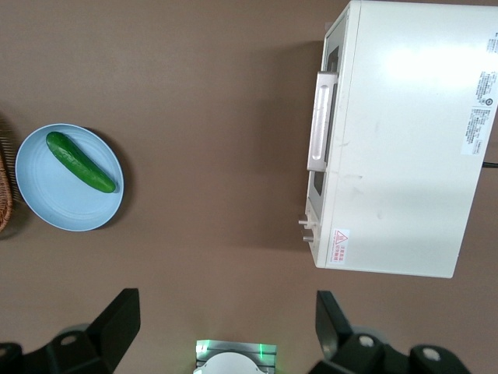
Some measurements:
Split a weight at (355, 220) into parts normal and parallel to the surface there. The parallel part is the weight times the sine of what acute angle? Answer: about 1°
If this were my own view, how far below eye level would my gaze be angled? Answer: about 75°
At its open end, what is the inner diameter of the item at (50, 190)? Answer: about 21 centimetres
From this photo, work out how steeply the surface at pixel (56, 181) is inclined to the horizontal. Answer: about 1°
